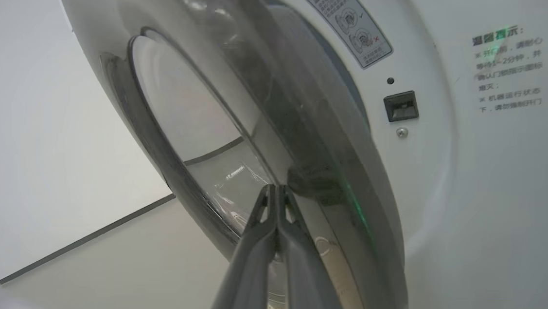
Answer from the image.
Input: What's the depth of point (533,171) in this frame in centimeters? Leave out the unit.
Output: 11.2
Input: the depth at point (468,73) in centimeters? Leave out the unit.
Output: 11.1
Input: How far is point (507,39) from me, looking through this camera in centimeters? Leave out the unit.
Output: 9.3
Input: Which is the more faraway one, point (440,195) or point (516,100)?
Output: point (440,195)
Input: is point (462,20) more distant from the lens than point (460,269)
Reply YES or NO.
Output: NO
Input: What's the spatial distance between point (460,269) and point (533,171) in centimeters? Leave out the unit.
Output: 9.7
Input: Point (507,39) to point (468,73), how far in centimeters? Leave out the unit.
Output: 2.0
